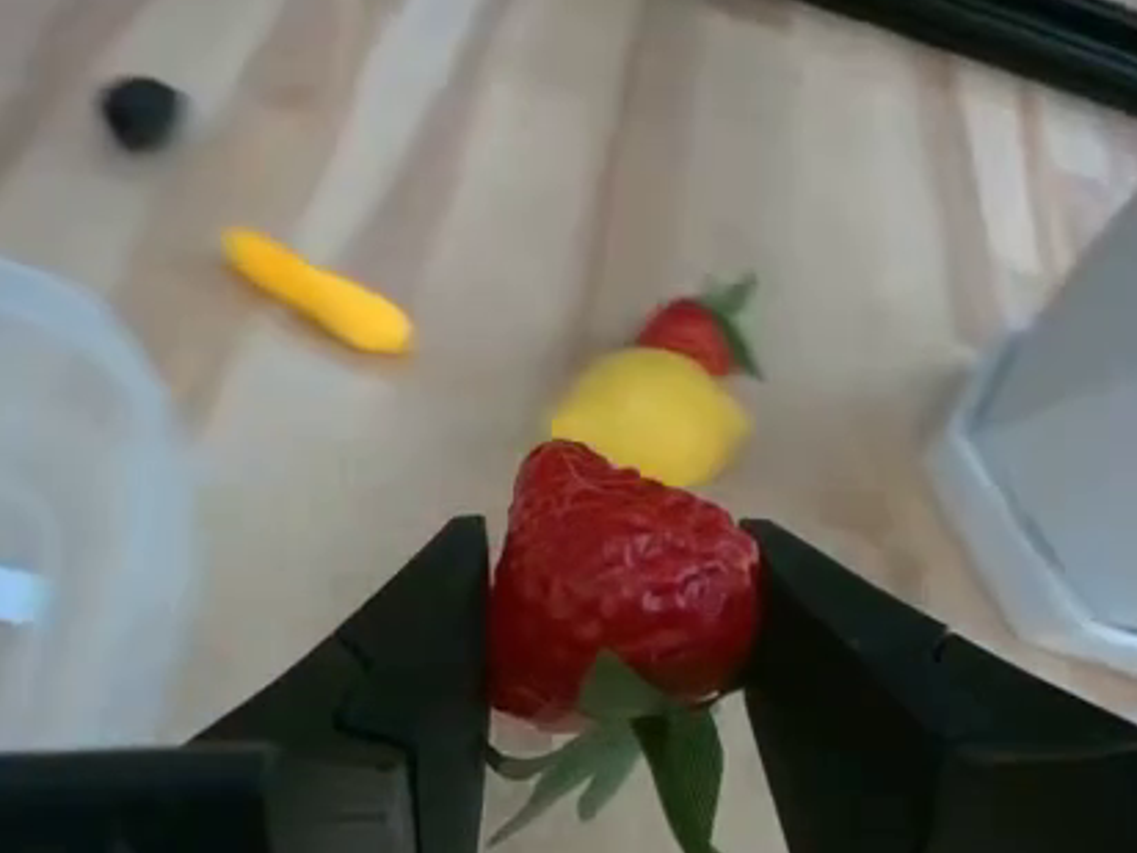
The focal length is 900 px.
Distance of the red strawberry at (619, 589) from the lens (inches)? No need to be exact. Approximately 4 in
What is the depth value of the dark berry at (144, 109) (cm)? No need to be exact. Approximately 28 cm
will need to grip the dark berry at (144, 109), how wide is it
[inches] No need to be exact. Approximately 1 in
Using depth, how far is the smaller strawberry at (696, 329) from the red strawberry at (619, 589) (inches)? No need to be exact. Approximately 7 in
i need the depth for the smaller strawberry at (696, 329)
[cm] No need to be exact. Approximately 27 cm
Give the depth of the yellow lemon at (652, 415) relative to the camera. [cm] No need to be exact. Approximately 24 cm
